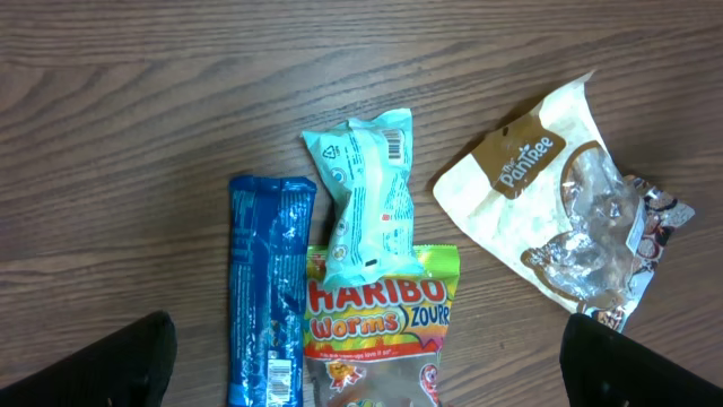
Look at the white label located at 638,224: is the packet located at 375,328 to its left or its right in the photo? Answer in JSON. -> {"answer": "left"}
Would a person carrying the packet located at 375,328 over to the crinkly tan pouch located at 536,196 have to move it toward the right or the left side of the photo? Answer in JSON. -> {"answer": "right"}
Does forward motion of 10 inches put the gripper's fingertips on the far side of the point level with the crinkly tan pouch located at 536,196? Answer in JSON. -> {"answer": true}
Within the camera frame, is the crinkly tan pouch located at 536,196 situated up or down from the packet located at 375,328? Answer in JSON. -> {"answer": "up"}
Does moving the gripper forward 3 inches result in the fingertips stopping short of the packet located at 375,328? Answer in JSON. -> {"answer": true}
